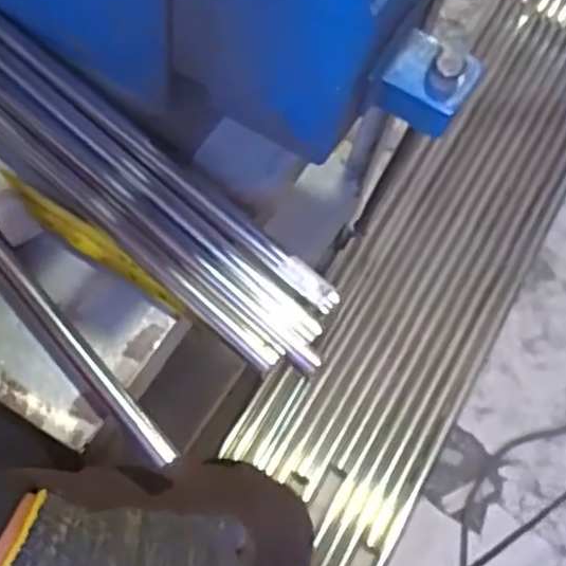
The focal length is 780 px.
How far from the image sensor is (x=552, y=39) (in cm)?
138.9

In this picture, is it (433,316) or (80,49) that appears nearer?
(80,49)

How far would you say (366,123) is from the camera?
100.4 centimetres

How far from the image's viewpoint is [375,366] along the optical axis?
107.7 centimetres

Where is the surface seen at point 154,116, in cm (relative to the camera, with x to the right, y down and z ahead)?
(-9.6, -12.1, 58.2)

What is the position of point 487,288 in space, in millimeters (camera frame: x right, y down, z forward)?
(287, 11, 1152)

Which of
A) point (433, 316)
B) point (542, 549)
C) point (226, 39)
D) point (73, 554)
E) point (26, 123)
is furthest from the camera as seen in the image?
point (433, 316)

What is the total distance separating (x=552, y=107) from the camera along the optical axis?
1327mm

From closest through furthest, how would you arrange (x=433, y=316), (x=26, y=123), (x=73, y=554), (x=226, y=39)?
(x=73, y=554), (x=226, y=39), (x=26, y=123), (x=433, y=316)

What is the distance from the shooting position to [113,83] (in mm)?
576

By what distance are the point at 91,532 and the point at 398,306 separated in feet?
2.516

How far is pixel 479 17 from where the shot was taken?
4.594 ft

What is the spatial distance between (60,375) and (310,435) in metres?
0.578

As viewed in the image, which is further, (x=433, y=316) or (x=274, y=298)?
(x=433, y=316)

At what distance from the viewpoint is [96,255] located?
0.534 metres

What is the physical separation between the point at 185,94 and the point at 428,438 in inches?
25.56

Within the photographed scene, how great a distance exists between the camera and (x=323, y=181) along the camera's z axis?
1057mm

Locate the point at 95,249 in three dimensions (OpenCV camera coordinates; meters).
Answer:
(-0.130, -0.023, 0.534)

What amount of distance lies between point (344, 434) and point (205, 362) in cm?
23.2

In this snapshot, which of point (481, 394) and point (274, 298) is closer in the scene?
point (274, 298)

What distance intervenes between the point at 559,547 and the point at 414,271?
1.349 ft

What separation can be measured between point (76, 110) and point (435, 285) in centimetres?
69.8

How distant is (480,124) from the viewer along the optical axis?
1274mm
